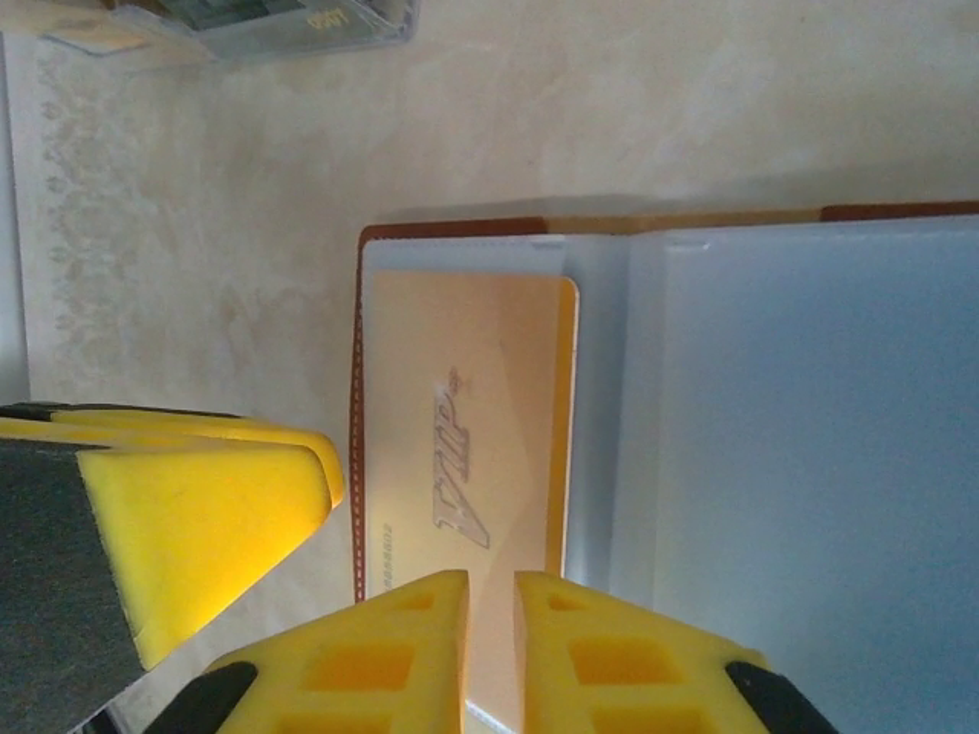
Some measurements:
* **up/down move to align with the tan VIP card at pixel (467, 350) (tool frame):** 27 mm up
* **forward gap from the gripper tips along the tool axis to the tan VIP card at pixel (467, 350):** 35 mm
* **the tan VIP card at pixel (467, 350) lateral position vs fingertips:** 5 mm left
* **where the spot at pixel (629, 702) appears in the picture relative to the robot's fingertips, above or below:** below
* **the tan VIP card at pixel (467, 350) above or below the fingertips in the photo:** above
